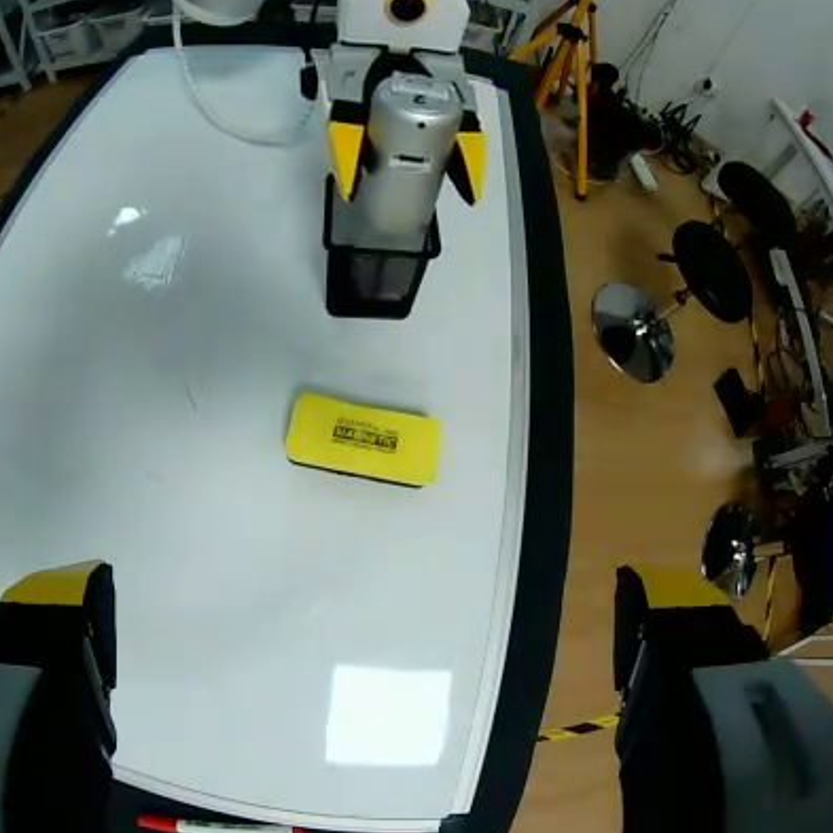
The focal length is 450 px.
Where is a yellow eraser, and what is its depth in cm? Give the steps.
Position in the image: (342, 437)
Edges: (291, 426), (436, 455)
Span in pixels = √((436 − 291)² + (455 − 426)²) = 148 px
Real span ≈ 10.6 cm
Depth = focal length × real span / span in pixels = 450 × 10.6 / 148 = 32.2 cm
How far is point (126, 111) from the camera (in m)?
0.457
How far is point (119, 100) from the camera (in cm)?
46.6
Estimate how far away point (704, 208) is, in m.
1.718
